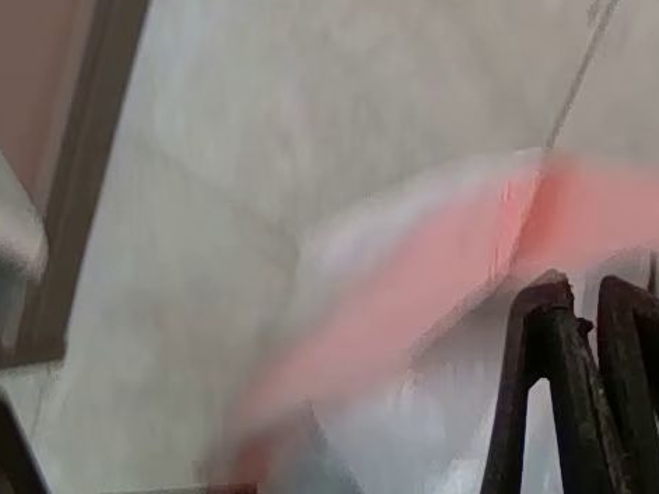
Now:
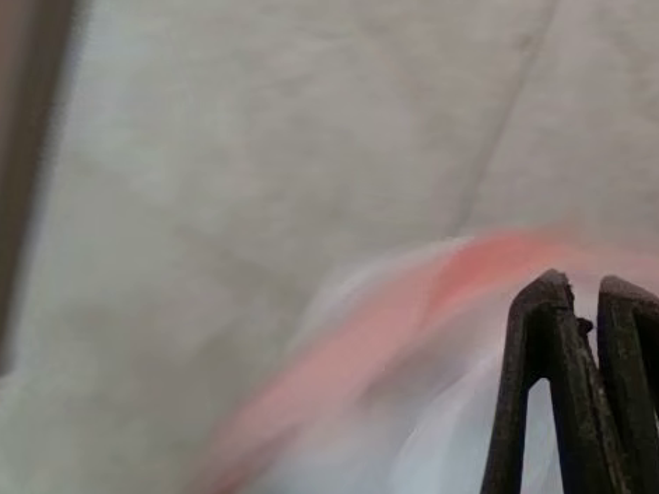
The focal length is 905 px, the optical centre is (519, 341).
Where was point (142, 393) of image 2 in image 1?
[197, 381]
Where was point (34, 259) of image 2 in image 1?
[94, 246]
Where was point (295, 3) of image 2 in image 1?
out of view
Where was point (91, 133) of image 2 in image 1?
[155, 117]
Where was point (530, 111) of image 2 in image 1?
[602, 81]
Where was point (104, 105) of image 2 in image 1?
[168, 89]
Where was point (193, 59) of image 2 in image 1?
[258, 39]
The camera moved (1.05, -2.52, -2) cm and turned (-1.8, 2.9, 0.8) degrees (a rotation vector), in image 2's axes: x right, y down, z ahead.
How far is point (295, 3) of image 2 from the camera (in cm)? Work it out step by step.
Same point in image 1: out of view, so can't triangulate
Estimated depth ≈ 51.3 cm
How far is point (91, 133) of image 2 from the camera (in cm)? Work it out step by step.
Same point in image 1: (155, 117)
Lens distortion: small
Without the rotation = (155, 117) rotated by (1.8, -2.9, -0.8) degrees = (94, 87)
Disparity in y = 87 - 133 = -46 px
Pixels from centre = 87 - 341 = -254 px
Depth = (focal length * move down - pixels from centre * move ahead) / disparity = (905 * (-2.52) - (-254) * (-2)) / (-46) = (-2280.6 - 508) / (-46) = -2788.6 / (-46) = 60.6 cm
